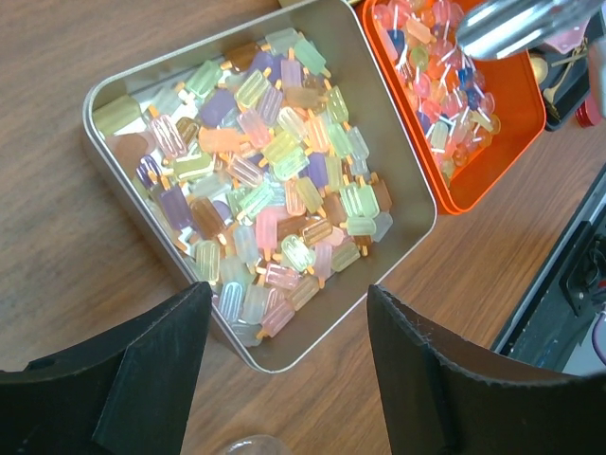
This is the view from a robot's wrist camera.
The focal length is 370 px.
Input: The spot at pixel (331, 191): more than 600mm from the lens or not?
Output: No
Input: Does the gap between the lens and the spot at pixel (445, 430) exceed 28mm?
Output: Yes
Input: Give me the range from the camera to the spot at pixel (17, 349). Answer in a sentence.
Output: It's 198mm away.
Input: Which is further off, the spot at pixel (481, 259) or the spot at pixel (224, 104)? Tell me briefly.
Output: The spot at pixel (481, 259).
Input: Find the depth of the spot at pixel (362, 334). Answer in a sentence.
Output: It's 327mm away.
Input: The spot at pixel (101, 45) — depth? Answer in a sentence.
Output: I'd estimate 217mm.
